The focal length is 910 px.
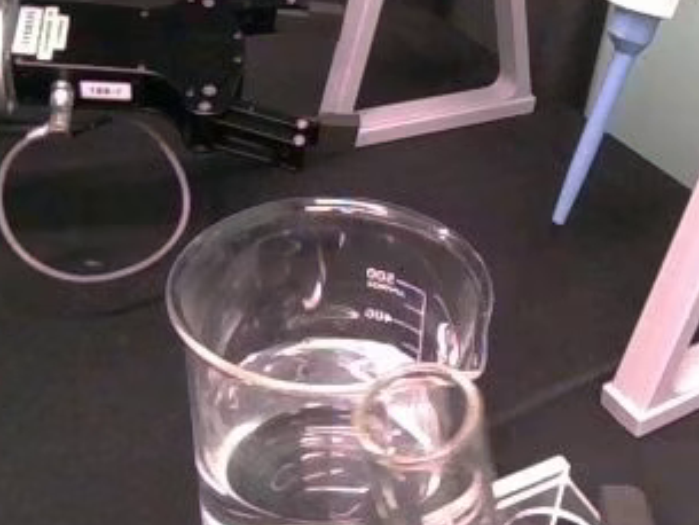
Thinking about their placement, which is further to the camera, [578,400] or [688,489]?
[578,400]

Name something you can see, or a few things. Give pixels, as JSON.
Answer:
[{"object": "beaker", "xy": [317, 409]}]

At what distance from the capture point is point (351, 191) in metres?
0.55

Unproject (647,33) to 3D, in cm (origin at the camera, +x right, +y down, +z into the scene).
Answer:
(11.9, -9.1, 34.6)

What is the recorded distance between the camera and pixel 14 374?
40.5 centimetres

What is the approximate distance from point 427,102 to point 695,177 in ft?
1.49

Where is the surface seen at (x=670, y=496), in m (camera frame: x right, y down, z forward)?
(0.129, 0.094, 0.355)

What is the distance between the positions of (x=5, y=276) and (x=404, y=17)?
0.45 m

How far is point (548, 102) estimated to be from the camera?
2.163 feet

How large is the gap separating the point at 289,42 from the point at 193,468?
45.3cm

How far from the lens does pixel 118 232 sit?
494 millimetres

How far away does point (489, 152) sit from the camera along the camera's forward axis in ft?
1.94

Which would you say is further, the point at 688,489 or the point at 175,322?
the point at 688,489

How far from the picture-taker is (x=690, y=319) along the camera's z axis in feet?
1.17

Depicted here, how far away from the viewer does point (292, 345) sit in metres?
0.33

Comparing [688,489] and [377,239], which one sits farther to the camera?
[688,489]

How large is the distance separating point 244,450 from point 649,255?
12.75 inches

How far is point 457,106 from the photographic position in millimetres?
621
